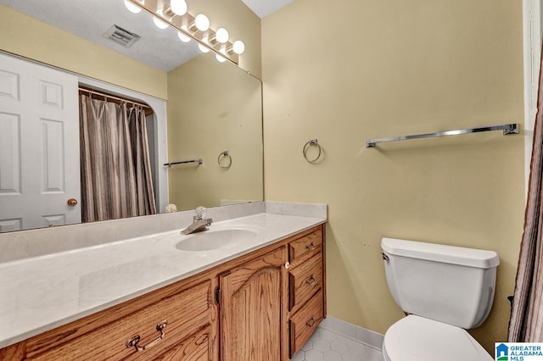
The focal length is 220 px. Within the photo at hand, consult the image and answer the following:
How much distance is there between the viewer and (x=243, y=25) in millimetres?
1722

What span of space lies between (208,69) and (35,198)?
1.12m

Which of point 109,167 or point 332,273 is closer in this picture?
point 109,167

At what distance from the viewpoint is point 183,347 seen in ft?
2.25

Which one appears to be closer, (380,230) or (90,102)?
(90,102)

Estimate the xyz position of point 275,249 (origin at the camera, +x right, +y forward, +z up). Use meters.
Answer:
(0.02, 1.07, -0.33)

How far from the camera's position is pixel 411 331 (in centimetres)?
93

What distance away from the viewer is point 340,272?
4.83 feet

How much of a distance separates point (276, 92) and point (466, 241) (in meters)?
1.50

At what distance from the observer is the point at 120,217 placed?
101cm

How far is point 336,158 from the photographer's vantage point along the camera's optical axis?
1.48 metres

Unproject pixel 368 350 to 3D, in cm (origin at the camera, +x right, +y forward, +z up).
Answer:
(58, 134, -102)

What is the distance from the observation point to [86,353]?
0.51 metres

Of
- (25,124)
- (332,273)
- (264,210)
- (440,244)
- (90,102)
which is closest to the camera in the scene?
(25,124)

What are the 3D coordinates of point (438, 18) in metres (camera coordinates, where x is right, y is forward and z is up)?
(0.87, 1.16, 0.84)

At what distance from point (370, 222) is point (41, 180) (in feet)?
5.11

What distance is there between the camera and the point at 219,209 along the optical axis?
150cm

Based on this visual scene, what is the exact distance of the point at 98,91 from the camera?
3.15ft

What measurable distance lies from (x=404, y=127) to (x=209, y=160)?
1175mm

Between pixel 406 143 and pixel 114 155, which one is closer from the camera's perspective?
pixel 114 155

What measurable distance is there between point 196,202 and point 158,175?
28cm

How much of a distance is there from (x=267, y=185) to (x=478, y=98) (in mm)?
1342

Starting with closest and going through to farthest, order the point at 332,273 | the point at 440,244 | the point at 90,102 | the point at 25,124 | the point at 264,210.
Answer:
the point at 25,124, the point at 90,102, the point at 440,244, the point at 332,273, the point at 264,210
